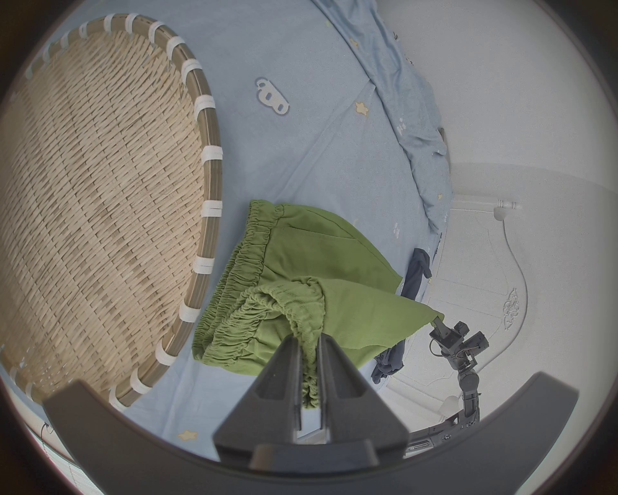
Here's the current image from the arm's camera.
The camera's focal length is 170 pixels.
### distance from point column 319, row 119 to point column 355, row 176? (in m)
About 0.110 metres

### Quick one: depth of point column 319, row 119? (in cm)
About 19.6 centimetres

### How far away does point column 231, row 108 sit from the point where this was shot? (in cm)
About 12.6 centimetres

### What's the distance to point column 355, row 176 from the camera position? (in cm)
About 26.5 centimetres

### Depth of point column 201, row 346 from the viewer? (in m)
About 0.130 metres

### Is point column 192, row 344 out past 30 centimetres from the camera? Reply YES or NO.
NO

